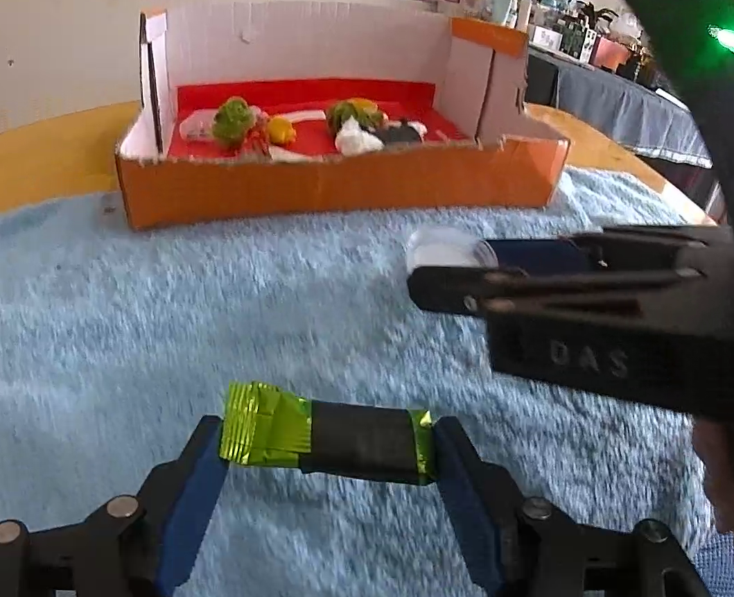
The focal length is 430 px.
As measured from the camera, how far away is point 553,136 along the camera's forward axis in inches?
10.55

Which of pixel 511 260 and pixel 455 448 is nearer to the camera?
pixel 455 448

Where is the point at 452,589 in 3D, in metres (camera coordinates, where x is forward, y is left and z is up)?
(0.104, -0.028, -0.086)

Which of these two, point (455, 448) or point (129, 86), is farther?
point (129, 86)

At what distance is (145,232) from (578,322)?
0.21m

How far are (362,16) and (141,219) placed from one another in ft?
0.95

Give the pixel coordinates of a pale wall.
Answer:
(4, 10)

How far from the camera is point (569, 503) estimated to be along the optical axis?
127 mm

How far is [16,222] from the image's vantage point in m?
0.20

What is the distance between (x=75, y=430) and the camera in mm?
121

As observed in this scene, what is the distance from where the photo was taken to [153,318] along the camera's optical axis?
16.7 centimetres

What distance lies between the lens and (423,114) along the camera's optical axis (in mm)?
396

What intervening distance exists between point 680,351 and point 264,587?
0.12 metres

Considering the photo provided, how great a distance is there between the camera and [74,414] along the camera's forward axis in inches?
4.93

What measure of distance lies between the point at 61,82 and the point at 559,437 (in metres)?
1.45

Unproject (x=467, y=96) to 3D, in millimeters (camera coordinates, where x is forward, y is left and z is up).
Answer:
(364, -98, 191)

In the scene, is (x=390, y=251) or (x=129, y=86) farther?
(x=129, y=86)

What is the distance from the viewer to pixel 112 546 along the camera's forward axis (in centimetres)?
5.5
